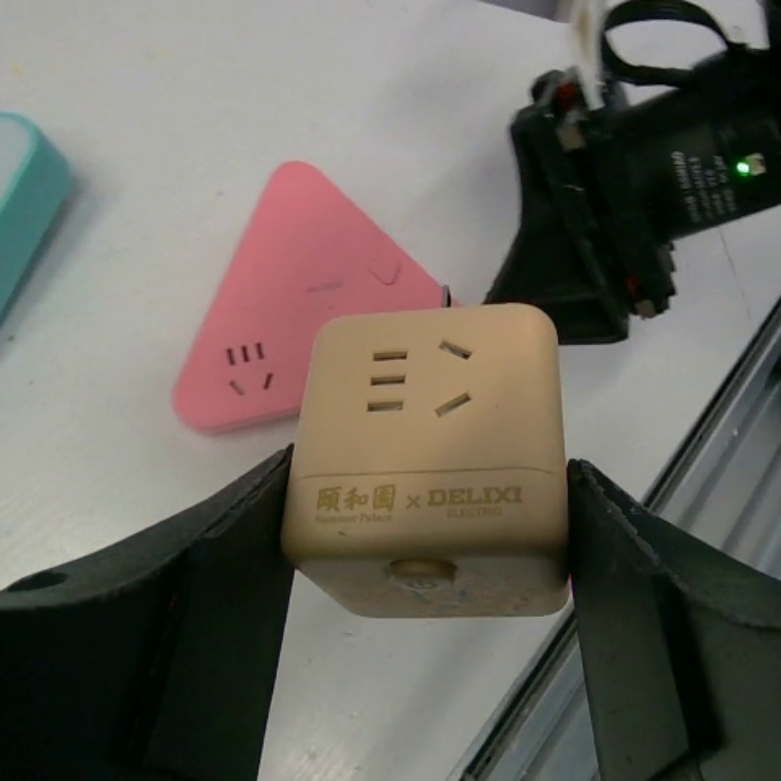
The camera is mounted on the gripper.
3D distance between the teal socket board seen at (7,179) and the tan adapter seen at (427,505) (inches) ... 10.2
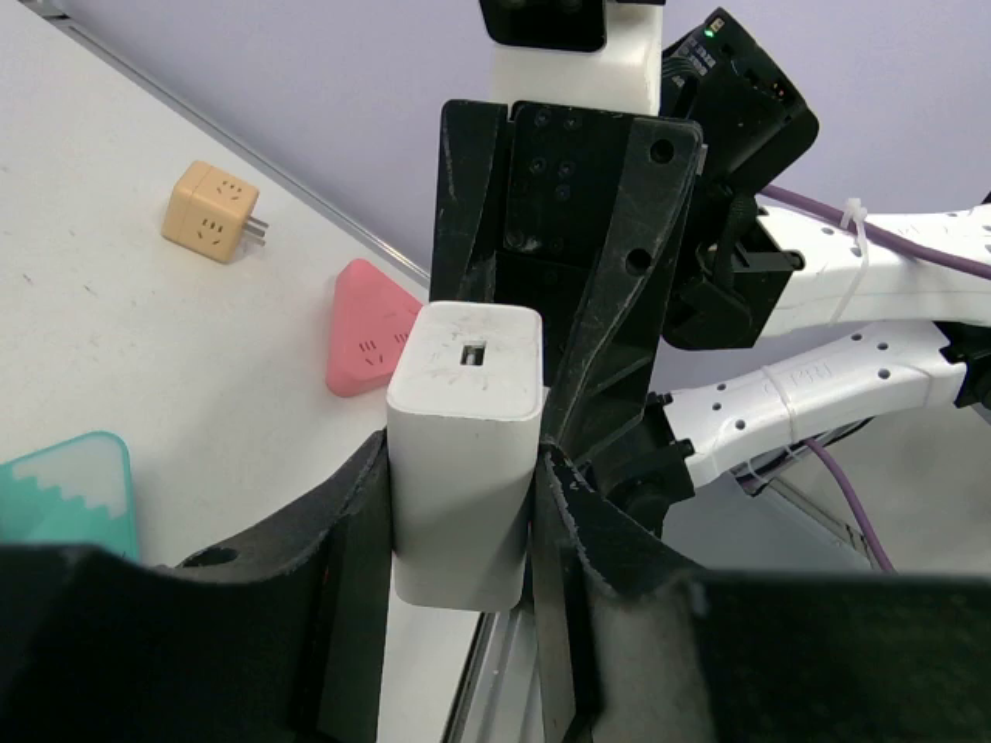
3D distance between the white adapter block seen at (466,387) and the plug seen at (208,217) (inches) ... 18.2
